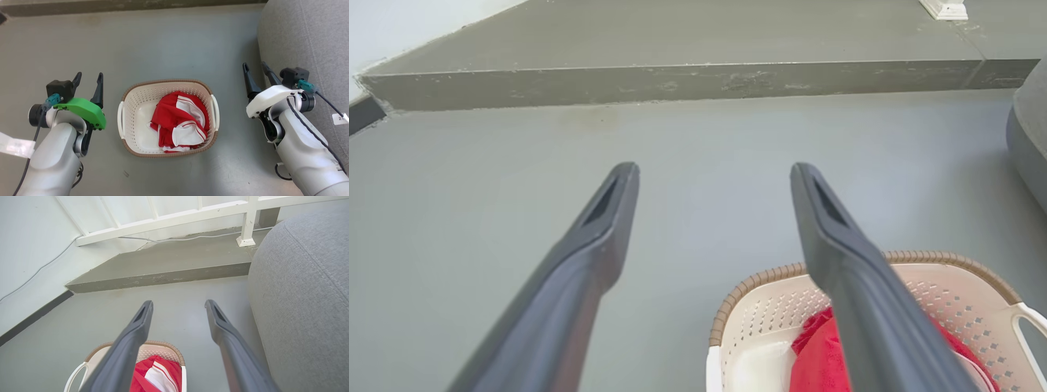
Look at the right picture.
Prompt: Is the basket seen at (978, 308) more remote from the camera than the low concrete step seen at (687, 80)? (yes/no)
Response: No.

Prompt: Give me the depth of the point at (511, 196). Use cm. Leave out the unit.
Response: 54.1

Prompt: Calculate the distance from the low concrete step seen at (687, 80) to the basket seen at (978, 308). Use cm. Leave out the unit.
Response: 48.2

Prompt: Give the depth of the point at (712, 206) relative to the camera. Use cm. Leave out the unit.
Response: 54.7

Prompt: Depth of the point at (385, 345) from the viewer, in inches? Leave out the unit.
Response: 17.2

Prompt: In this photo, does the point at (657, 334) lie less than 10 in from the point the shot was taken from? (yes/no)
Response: No.

